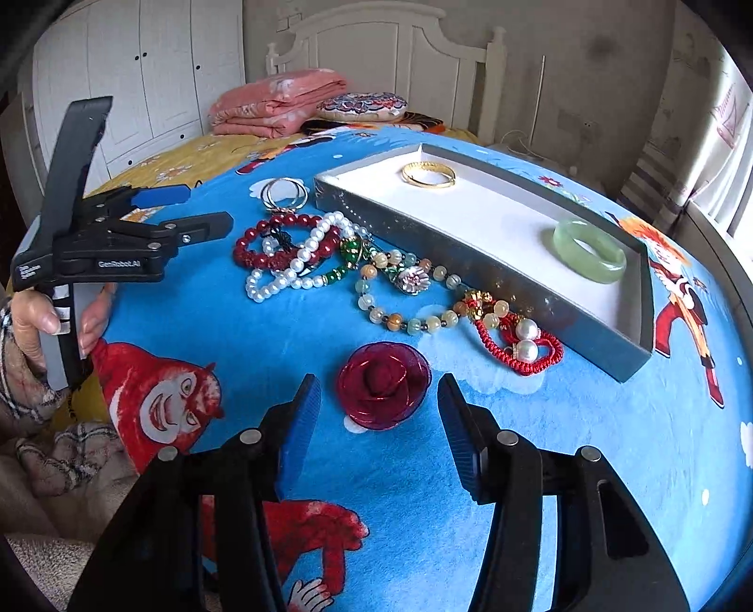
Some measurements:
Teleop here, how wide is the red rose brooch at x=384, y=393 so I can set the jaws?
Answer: 3.6 centimeters
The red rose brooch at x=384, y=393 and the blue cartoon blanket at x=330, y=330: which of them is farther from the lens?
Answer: The blue cartoon blanket
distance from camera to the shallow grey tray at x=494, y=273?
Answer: 16.5 centimeters
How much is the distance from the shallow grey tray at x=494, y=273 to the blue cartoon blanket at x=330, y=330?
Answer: 10.3 centimeters
